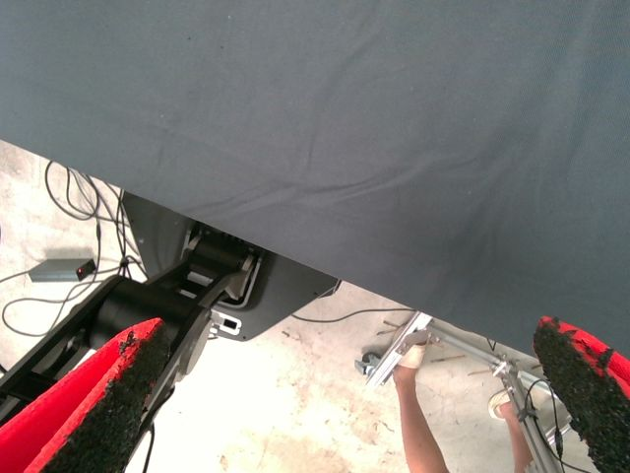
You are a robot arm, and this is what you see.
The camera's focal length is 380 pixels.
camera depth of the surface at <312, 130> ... 0.267 m
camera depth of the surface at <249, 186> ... 0.285 m
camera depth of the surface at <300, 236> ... 0.298 m
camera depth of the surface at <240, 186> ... 0.285 m
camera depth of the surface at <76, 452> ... 0.062 m
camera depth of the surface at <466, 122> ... 0.255 m
